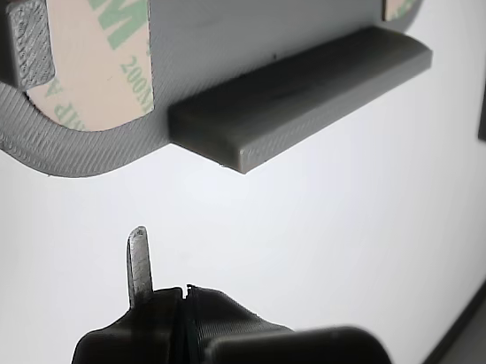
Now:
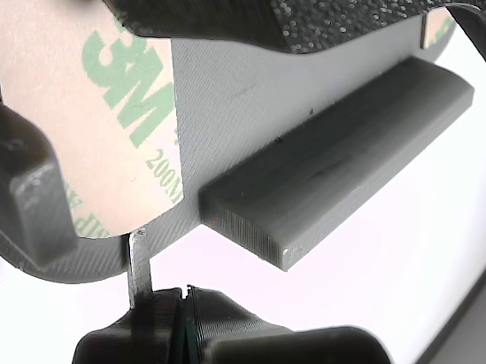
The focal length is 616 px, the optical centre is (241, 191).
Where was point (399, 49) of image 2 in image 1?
[360, 17]
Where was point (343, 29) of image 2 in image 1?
out of view
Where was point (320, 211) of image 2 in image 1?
[277, 123]
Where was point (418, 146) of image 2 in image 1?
[375, 90]
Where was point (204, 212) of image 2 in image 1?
[173, 127]
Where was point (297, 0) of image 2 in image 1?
out of view
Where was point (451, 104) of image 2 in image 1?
[408, 60]
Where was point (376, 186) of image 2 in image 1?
[333, 116]
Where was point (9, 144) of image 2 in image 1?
out of view
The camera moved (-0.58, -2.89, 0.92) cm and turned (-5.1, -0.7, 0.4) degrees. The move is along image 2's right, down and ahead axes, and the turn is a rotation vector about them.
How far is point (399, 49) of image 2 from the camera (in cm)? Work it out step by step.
Match in image 1: (360, 17)
Lens distortion: too large to triangulate
Depth by eye ~ 15.9 cm
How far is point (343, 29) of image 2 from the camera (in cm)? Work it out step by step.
Match in image 1: out of view, so can't triangulate
Depth by eye ~ 6.5 cm
